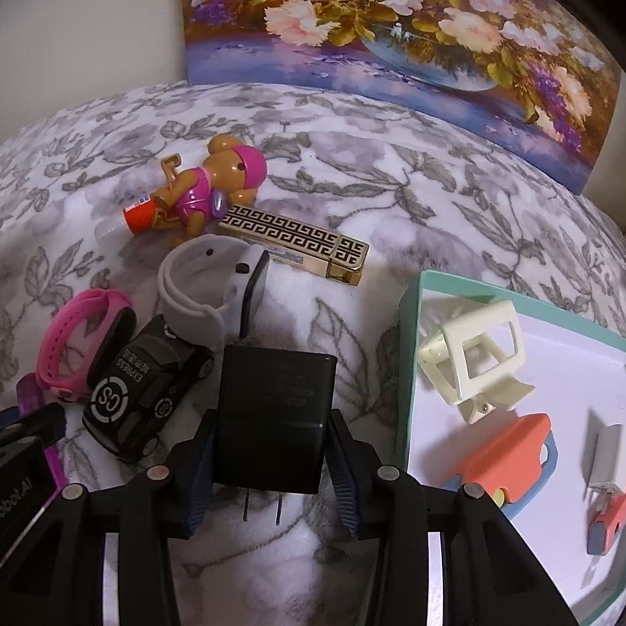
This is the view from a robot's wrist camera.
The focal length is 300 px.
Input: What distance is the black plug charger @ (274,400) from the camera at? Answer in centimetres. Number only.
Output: 9.9
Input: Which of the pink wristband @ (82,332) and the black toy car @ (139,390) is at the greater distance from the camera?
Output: pink wristband
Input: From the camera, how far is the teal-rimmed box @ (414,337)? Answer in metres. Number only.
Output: 0.105
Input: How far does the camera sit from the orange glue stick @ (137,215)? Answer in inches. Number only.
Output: 6.1
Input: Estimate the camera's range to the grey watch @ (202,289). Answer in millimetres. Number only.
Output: 149
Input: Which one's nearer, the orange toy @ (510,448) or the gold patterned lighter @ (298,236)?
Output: orange toy
